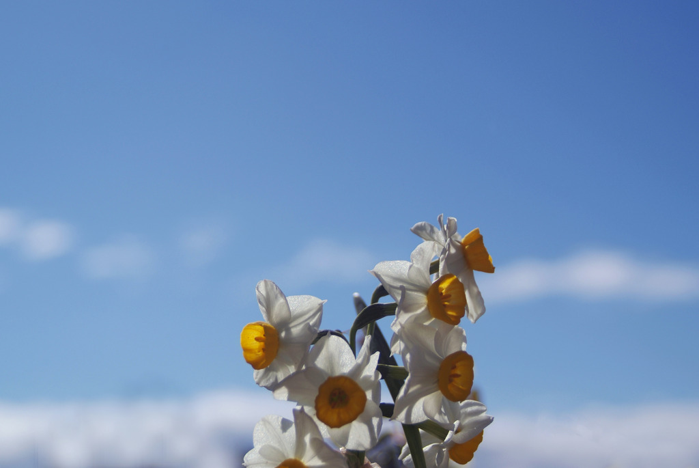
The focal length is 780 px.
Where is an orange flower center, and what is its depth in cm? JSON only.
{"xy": [339, 401], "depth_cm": 23.0}
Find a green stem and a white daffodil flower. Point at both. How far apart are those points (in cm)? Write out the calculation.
Green stem: pixel (369, 319), depth ~ 24.6 cm
White daffodil flower: pixel (338, 391), depth ~ 23.0 cm
Difference across the image ~ 2.2 cm
Depth difference = 24.6 - 23.0 = 1.6 cm
Total distance = sqrt(difference across the image**2 + depth difference**2) = sqrt(2.2**2 + 1.6**2) = 2.7 cm
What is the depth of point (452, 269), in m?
0.24
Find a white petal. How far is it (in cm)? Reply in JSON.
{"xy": [301, 386], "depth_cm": 23.1}
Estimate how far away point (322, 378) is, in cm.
23.1
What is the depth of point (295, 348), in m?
0.24
